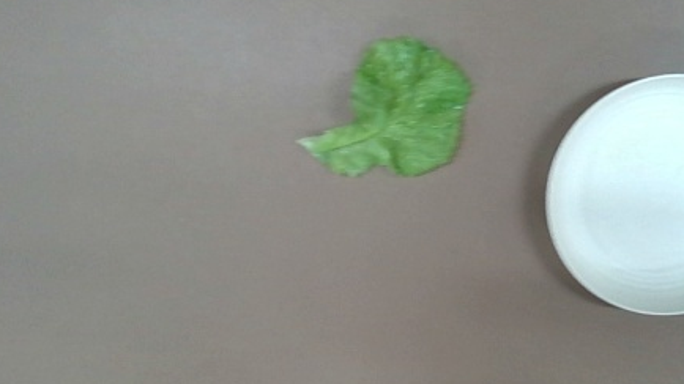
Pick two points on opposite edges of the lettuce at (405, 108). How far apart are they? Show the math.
Real span ~ 14.4 cm
Endpoints: (357, 176), (445, 55)
Span in the image = sqrt((445 - 357)**2 + (176 - 55)**2) = 150 px
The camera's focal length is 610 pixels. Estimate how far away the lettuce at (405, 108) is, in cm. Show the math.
Distance = focal length * real span / span in the image = 610 * 14.4 / 150 = 58.6 cm
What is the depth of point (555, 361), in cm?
62.3
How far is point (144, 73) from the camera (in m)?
0.600
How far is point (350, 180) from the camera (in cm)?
60.6
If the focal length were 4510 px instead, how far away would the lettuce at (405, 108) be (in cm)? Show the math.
Distance = focal length * real span / span in the image = 4510 * 14.4 / 150 = 433.0 cm
